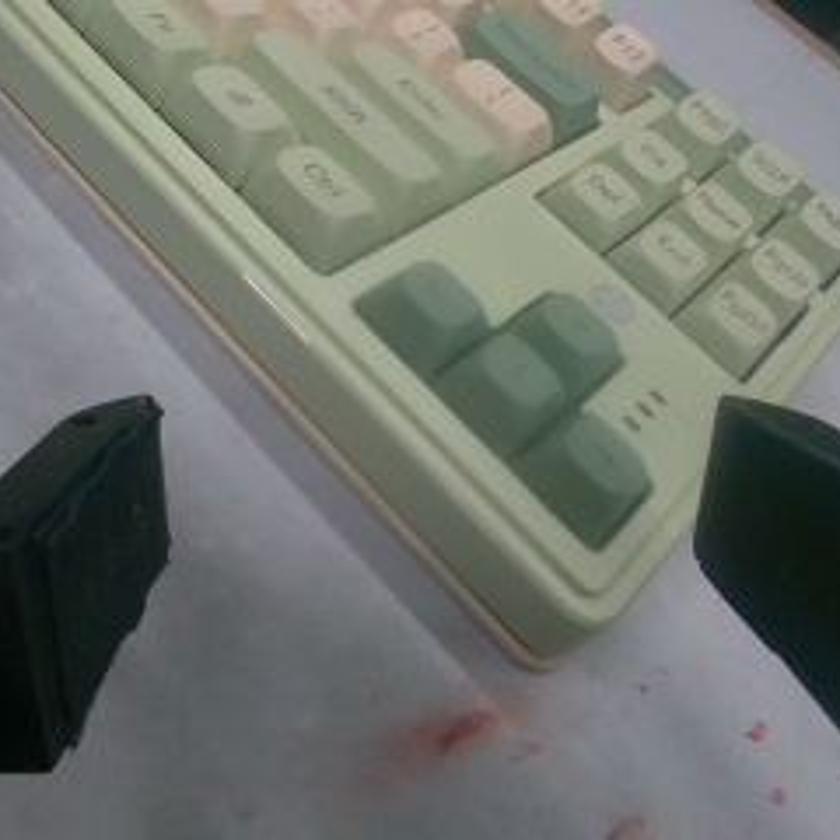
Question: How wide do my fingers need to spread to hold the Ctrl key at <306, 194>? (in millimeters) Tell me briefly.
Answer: Something like 23mm.

